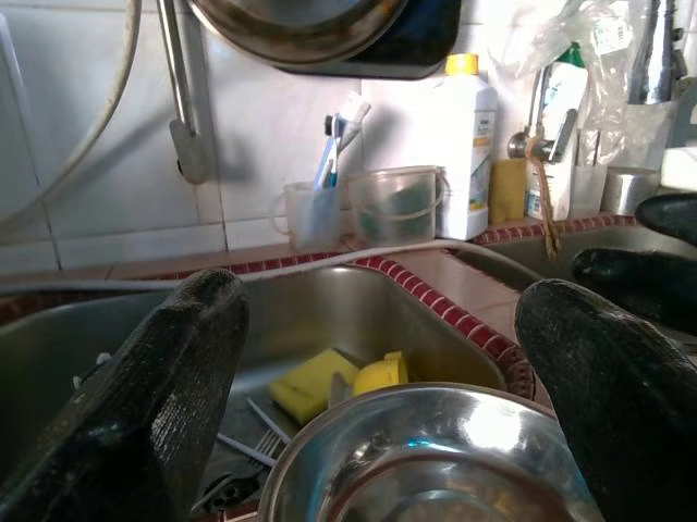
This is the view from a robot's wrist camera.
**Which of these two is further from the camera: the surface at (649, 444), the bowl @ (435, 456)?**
bowl @ (435, 456)

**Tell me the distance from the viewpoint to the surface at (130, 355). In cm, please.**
6.5

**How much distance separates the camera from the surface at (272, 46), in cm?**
48.7

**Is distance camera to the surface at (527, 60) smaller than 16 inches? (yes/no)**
No

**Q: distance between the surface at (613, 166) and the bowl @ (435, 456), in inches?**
26.6

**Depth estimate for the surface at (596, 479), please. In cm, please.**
7.5

